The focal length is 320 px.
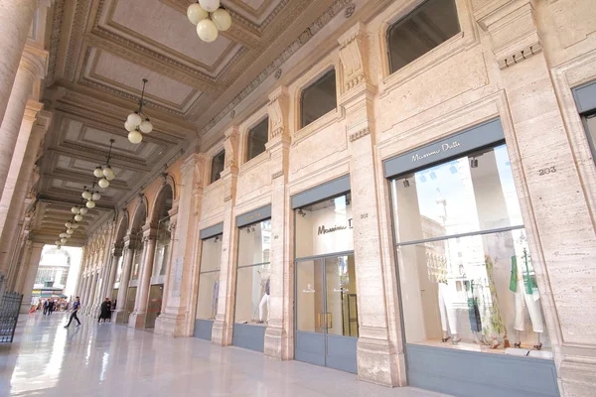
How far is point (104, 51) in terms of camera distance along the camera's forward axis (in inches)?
336

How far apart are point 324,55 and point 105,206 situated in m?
19.4

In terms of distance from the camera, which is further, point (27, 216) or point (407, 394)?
point (27, 216)

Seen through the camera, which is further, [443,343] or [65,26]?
[65,26]

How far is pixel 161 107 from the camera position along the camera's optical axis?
11219mm

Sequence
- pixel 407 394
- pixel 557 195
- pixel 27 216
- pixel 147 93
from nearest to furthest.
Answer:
pixel 557 195 < pixel 407 394 < pixel 147 93 < pixel 27 216

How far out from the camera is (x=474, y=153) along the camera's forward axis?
4625 mm

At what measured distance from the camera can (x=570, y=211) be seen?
3.38m

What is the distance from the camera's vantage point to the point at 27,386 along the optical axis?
4.35 meters

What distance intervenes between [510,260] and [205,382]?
459 centimetres

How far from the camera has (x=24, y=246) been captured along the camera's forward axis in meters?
25.1

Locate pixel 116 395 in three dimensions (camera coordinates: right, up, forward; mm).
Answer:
(-2266, -2465, 4047)

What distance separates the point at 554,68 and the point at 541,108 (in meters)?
0.54

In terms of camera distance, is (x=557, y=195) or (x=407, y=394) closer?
(x=557, y=195)

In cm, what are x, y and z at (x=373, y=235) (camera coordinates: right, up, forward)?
(124, -61, 528)

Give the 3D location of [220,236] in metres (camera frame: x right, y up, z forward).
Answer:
(-2.50, -1.23, 10.39)

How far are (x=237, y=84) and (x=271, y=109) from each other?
2.10 meters

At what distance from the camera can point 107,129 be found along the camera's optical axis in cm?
1239

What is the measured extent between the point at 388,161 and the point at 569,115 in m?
2.40

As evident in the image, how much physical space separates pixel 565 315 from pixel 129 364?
6595mm

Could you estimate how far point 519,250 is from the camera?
4.20 meters

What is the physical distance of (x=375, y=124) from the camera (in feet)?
19.1

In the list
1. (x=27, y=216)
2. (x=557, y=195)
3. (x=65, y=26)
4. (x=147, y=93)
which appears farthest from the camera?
(x=27, y=216)
